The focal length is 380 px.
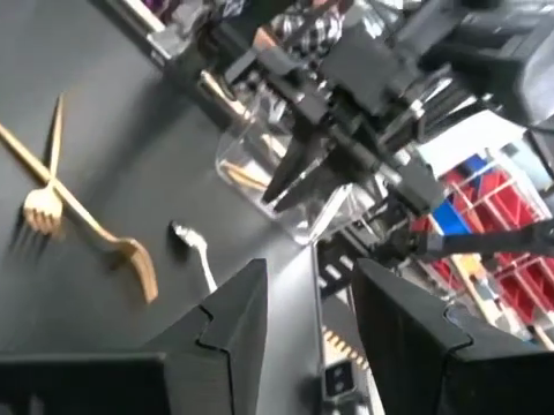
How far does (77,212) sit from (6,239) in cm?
6.5

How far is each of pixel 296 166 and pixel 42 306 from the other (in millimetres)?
207

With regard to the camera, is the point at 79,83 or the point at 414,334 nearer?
the point at 414,334

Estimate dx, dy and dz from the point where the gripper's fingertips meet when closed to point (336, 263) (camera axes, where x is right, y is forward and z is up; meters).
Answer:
(0.127, 0.752, -0.109)

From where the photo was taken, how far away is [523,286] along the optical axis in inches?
150.67

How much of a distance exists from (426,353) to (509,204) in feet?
15.335

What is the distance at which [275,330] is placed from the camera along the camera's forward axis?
449 mm

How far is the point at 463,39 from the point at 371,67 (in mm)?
74

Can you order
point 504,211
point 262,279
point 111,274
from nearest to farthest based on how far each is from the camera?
point 262,279, point 111,274, point 504,211

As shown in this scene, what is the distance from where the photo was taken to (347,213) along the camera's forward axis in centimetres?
69.1

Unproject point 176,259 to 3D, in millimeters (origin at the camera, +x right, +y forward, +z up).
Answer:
(-105, 389, -55)

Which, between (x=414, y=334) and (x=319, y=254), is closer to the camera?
(x=414, y=334)

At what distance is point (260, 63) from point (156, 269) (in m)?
0.212

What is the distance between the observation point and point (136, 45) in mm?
627

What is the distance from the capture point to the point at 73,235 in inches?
12.20

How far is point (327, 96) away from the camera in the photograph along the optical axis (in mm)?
282

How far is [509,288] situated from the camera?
3.891 m

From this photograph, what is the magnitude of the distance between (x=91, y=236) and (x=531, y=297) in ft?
14.892

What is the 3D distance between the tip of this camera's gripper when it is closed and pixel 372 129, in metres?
0.192

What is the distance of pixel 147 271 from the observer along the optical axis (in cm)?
33.4

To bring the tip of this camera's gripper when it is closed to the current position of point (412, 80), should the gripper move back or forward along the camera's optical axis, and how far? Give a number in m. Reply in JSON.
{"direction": "forward", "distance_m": 0.128}

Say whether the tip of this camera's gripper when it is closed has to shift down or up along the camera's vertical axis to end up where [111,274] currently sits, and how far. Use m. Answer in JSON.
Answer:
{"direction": "down", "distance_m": 0.037}

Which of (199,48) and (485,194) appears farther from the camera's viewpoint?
(485,194)

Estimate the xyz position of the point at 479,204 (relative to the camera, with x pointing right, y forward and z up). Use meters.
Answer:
(2.242, 4.114, 0.032)

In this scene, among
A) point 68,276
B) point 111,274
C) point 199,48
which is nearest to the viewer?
point 68,276

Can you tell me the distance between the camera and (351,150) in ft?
0.916

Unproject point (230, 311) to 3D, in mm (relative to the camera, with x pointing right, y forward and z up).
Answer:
(-9, 71, -20)
